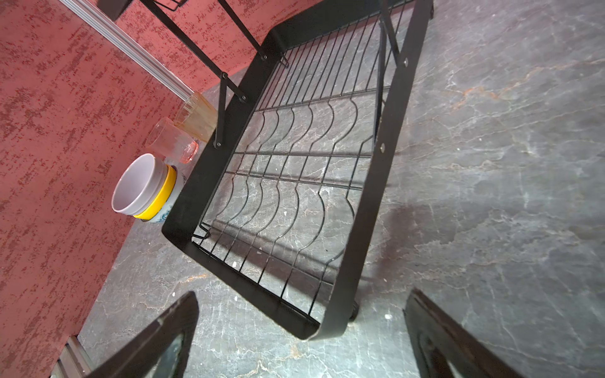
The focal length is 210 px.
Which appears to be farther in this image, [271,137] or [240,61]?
[240,61]

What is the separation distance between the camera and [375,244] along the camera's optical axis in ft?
0.685

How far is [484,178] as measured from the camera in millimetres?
180

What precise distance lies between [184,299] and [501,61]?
32.4cm

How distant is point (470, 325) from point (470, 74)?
22.6 cm

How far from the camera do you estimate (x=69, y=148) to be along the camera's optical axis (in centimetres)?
54.2

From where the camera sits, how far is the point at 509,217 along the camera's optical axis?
160mm

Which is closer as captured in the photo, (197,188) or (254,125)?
(197,188)

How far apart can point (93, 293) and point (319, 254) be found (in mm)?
679

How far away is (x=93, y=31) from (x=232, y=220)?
2.312ft

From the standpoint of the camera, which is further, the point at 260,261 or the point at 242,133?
the point at 242,133

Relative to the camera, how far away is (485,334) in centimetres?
14.4

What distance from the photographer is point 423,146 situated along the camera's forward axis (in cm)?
22.3

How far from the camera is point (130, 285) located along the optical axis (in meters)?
0.454

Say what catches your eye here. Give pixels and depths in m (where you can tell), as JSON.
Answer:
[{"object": "pink tumbler", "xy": [173, 140], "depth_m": 0.501}, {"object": "tabletop", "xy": [491, 164], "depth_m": 0.181}, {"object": "lilac bowl", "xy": [137, 183], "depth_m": 0.415}, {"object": "blue-and-white bowl", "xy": [167, 209]}]

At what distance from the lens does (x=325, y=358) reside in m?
0.193

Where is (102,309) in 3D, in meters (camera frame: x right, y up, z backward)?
(-0.443, -0.266, -0.479)

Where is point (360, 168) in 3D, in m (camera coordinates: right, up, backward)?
(0.072, 0.017, -0.252)
